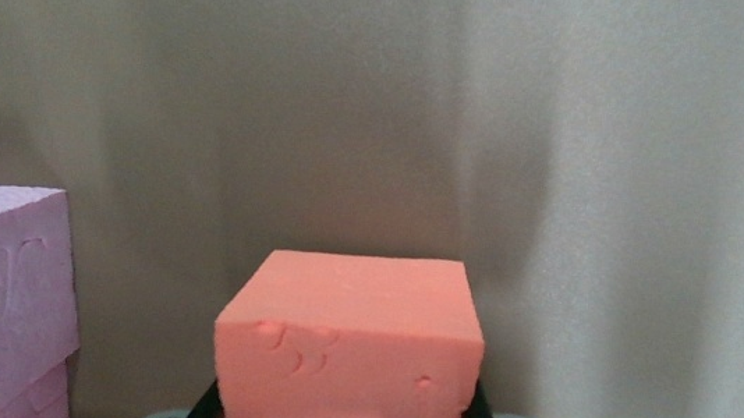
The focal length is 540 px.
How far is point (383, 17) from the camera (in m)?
0.165
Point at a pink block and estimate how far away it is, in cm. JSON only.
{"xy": [6, 297], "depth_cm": 16.7}
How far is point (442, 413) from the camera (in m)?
0.124
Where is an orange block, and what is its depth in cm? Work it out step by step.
Position in the image: (349, 355)
Opposite edges: (220, 388), (474, 388)
Span in pixels = 474 - 220 = 254 px
Physical span: about 5.9 cm
Distance = focal length * physical span / span in pixels = 540 * 5.9 / 254 = 12.5 cm
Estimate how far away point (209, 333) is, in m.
0.196
